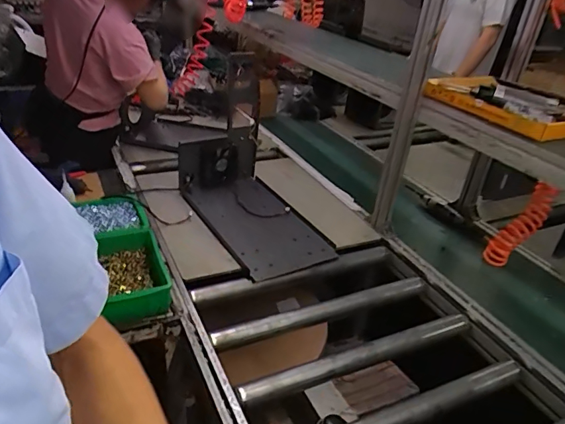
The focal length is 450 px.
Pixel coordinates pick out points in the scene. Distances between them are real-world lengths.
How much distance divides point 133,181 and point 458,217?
1046mm

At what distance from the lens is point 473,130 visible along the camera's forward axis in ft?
3.40

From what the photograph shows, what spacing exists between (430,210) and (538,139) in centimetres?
56.3

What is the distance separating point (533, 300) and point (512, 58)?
683 millimetres

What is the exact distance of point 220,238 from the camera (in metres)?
1.23

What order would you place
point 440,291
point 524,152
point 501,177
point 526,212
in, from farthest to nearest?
point 501,177, point 526,212, point 440,291, point 524,152

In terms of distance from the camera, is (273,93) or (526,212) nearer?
(526,212)

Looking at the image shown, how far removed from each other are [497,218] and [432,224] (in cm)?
29.7

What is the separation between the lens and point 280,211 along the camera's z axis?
4.528 ft

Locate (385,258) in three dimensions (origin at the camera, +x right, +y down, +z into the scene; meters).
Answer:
(0.287, 0.132, 1.290)

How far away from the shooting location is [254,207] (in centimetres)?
140.4

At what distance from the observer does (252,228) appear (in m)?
1.31

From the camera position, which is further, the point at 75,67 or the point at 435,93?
the point at 75,67

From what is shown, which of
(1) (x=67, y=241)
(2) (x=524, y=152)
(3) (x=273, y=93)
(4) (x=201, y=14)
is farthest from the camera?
(4) (x=201, y=14)

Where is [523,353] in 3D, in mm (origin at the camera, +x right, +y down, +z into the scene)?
(527, 311, 1014)

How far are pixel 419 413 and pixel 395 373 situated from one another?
536 millimetres

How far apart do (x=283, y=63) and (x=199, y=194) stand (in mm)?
1403

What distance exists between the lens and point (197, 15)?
2275 mm

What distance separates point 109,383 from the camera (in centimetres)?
37.2

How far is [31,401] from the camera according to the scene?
0.25 metres

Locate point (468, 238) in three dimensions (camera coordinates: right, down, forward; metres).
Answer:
(0.559, 0.080, 1.397)

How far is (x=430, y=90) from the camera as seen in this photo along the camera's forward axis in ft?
3.89

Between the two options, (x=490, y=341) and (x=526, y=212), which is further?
(x=526, y=212)
